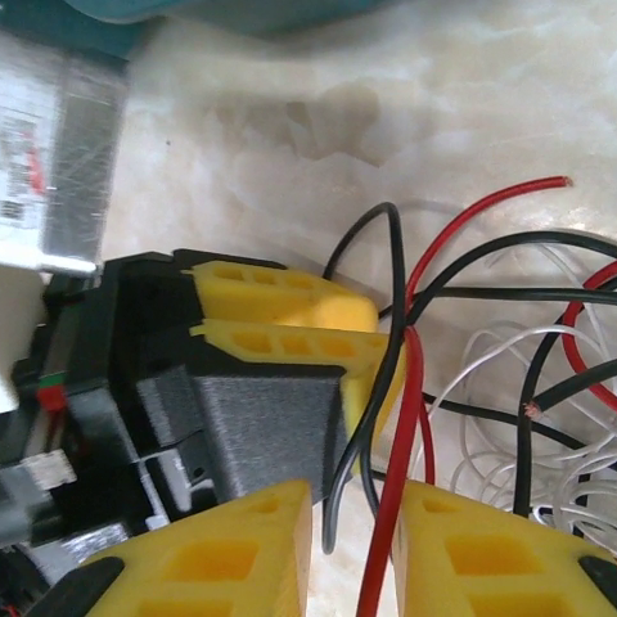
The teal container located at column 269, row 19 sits 149 millimetres from the gripper's fingertips.
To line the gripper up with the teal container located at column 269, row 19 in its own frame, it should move 26 millimetres to the left and 87 millimetres up.
